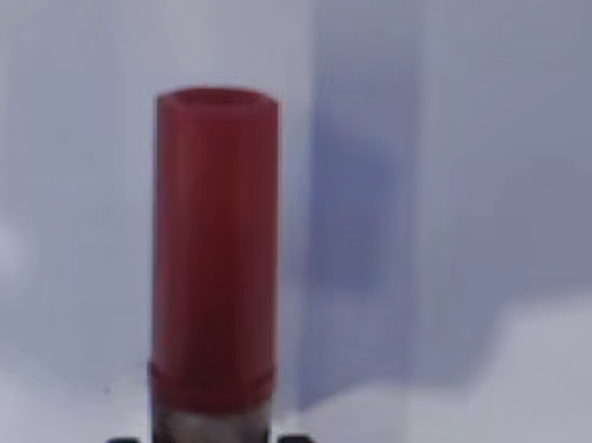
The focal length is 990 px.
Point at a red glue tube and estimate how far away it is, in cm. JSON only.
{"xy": [218, 131], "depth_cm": 9.5}
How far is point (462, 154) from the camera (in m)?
0.12
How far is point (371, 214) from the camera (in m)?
0.13
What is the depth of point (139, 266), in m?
0.14
